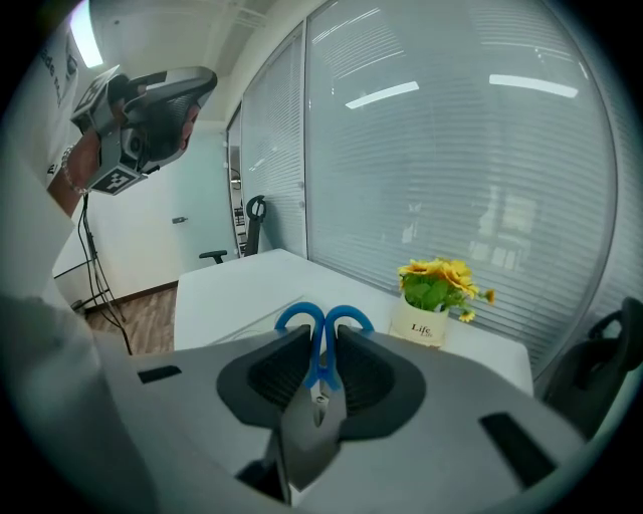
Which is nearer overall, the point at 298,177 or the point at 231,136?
the point at 298,177

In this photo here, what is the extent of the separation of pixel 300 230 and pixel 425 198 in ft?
1.898

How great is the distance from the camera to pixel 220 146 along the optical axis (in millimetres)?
1661

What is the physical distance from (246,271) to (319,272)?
0.337 m

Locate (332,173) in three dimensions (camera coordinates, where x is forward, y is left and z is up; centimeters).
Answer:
(56.2, -3.9, 32.4)

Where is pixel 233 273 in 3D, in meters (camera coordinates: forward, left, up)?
(0.635, 0.403, -0.086)

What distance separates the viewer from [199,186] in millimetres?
1669

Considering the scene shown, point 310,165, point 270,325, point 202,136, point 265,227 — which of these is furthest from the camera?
point 202,136

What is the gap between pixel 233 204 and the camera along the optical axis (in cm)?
208.5

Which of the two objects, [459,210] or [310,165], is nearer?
[459,210]

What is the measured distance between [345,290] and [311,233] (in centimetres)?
34.7

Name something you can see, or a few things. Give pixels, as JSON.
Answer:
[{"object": "scissors", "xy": [323, 345]}]

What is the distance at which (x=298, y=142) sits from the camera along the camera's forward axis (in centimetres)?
63.4

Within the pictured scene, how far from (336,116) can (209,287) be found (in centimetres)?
83.4

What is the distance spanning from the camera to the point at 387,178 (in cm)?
41.6

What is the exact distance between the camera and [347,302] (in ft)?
1.476

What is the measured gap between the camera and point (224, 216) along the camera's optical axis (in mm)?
2034

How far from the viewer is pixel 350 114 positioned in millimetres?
428
